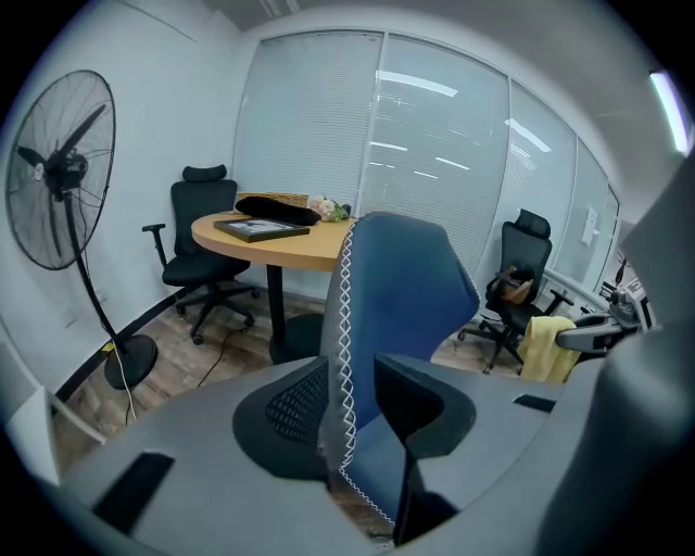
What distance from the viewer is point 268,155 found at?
0.96 metres

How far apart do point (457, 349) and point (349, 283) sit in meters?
1.32

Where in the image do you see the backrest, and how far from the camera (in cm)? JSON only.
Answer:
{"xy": [408, 283], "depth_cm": 20.8}

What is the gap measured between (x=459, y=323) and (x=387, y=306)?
11.92 inches

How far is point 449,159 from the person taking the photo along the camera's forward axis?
86.0cm

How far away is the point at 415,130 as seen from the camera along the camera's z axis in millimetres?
815

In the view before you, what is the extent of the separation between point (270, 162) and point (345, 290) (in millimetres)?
1318

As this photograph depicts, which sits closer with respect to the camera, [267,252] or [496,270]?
[267,252]

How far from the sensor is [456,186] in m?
0.93

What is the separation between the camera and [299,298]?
53.61 inches

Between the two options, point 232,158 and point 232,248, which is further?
point 232,158

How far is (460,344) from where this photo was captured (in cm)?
107.2

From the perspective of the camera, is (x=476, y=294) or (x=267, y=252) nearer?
(x=267, y=252)

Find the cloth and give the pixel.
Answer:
[550,349]

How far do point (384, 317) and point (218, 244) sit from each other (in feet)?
0.98

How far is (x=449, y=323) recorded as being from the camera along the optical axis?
0.33 meters

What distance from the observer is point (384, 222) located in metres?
0.18

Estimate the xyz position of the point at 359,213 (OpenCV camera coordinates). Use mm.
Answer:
(82, -447, 1085)

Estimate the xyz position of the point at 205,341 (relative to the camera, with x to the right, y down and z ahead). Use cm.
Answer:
(-84.9, 38.1, 75.8)
